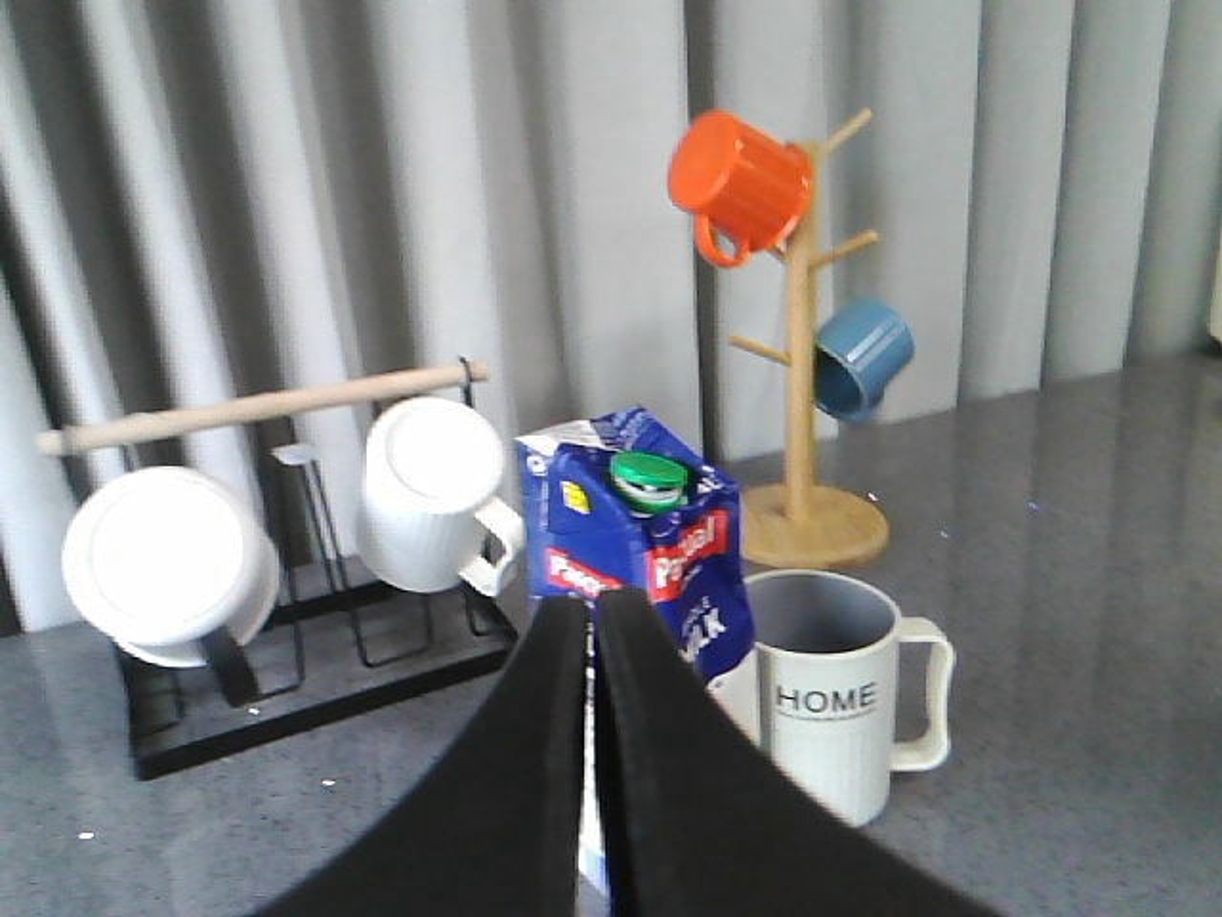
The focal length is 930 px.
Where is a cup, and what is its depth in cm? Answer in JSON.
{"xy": [829, 631], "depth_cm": 47.5}
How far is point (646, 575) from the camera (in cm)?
34.2
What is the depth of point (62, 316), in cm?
58.5
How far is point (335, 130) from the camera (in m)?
0.658
